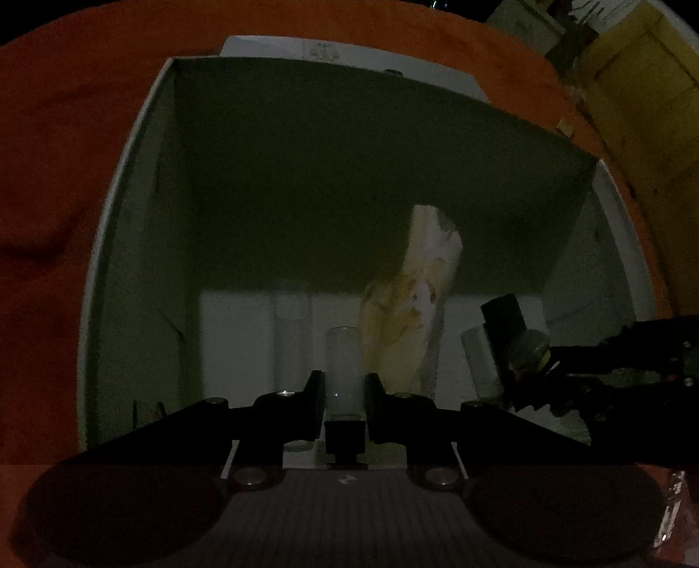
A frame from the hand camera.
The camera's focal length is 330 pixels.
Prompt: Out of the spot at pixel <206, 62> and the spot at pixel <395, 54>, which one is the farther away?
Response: spot at pixel <395, 54>

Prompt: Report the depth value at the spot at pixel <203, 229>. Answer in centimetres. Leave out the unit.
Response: 23.5

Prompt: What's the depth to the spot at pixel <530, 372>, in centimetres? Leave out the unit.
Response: 20.9

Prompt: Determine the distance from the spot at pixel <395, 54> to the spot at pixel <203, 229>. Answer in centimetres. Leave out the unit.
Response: 35.0

